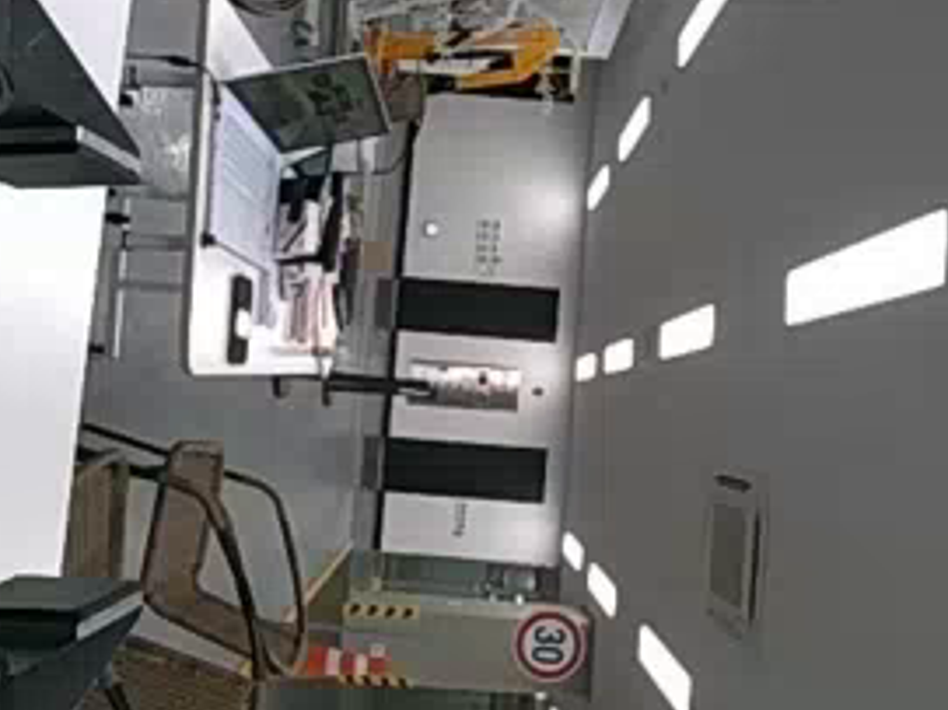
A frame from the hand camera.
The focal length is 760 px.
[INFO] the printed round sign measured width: 0.4 m.
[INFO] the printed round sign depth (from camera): 4.8 m.
